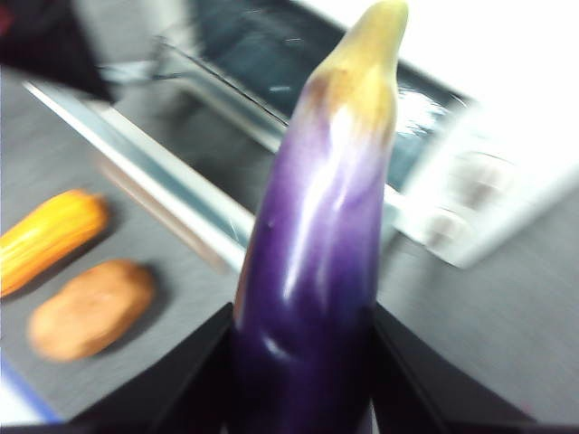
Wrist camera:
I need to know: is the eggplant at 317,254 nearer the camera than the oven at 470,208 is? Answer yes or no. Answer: yes
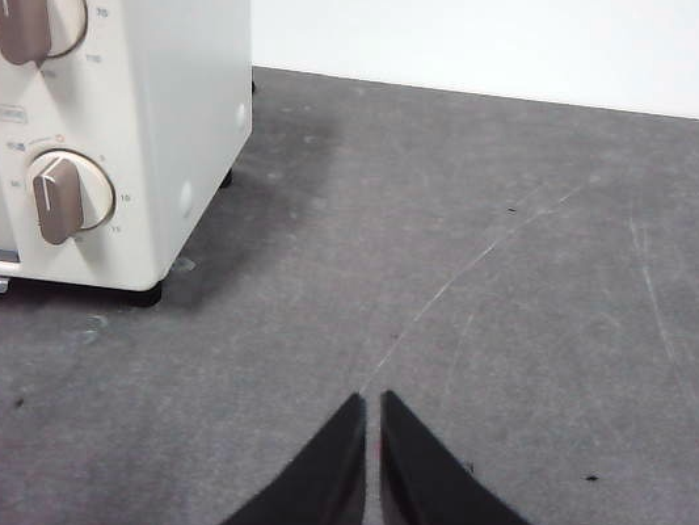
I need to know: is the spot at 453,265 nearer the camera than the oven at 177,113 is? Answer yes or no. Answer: no
